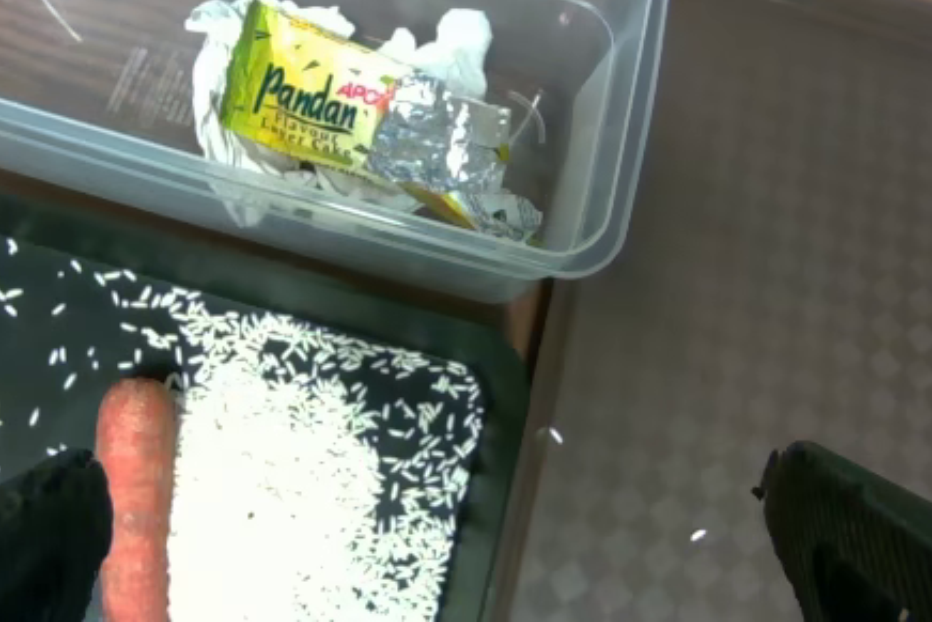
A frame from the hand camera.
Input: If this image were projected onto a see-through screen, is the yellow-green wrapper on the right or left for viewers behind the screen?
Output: Right
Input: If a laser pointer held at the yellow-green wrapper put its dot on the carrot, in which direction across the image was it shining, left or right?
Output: Left
